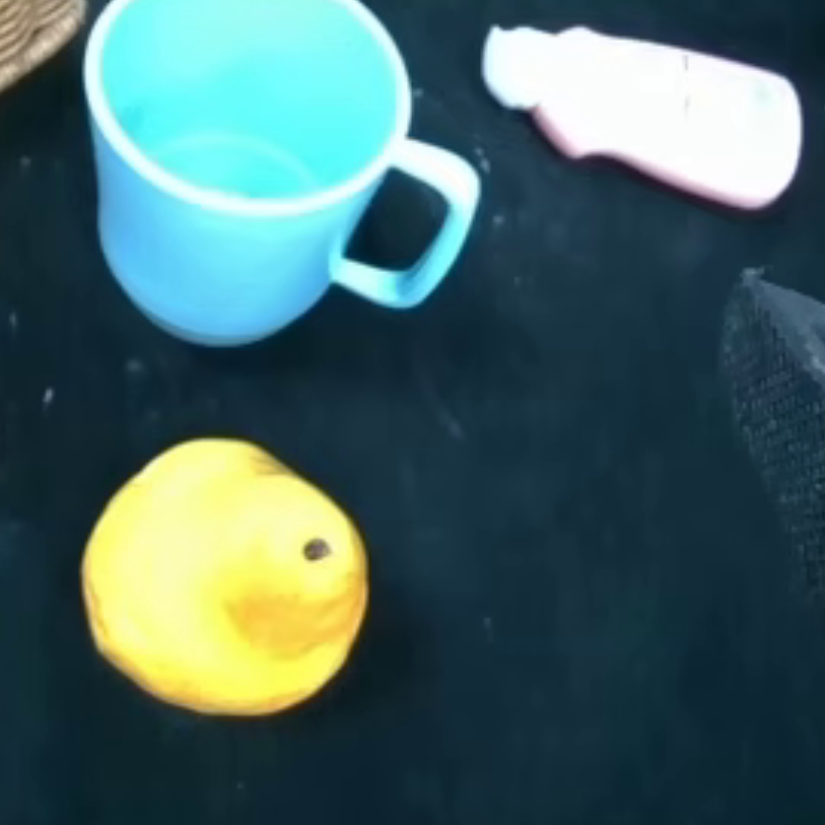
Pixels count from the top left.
how wide would u say the fruit is
In meters, please. A rough figure will do. Number only.
=> 0.07
From where the camera stands, is the mug or the fruit closer?
=> fruit
